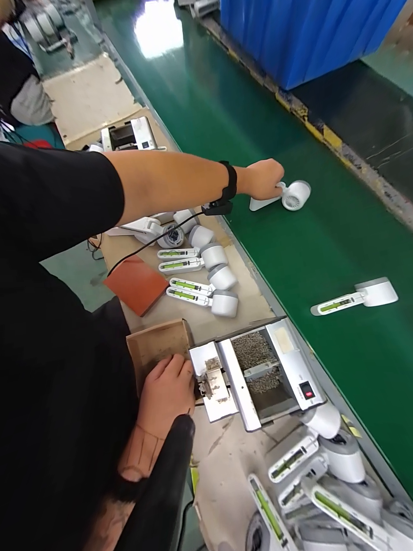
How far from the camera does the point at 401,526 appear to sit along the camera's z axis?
9.80 inches

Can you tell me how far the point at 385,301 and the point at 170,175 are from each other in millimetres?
504

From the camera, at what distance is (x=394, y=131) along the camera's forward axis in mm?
555

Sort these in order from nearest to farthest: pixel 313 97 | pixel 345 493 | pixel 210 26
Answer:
pixel 345 493 → pixel 313 97 → pixel 210 26

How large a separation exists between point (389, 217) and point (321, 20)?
24.23 inches

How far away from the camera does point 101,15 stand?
3.765 ft

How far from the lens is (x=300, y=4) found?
1.645ft

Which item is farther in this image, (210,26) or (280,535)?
(210,26)

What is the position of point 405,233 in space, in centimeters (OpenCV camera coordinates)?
(55.3, -11.7, 48.2)

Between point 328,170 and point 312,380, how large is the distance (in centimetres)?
61.1

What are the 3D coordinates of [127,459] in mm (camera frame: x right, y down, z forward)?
(-121, 279, 263)

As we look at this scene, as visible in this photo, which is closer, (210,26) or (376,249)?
(376,249)

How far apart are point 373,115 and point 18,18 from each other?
69.64 inches

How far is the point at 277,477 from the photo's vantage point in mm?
304

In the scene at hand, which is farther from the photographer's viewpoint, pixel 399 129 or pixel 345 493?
pixel 399 129

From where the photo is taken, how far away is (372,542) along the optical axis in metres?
0.238

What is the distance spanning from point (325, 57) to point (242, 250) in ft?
2.617

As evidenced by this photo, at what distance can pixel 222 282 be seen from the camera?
395 millimetres

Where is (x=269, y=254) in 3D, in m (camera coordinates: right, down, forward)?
(0.258, -0.088, 0.716)

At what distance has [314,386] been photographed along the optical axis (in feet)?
0.819

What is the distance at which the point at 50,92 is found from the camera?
791 mm

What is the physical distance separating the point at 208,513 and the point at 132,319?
0.405 metres

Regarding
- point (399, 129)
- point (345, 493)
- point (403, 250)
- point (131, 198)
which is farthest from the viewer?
point (399, 129)
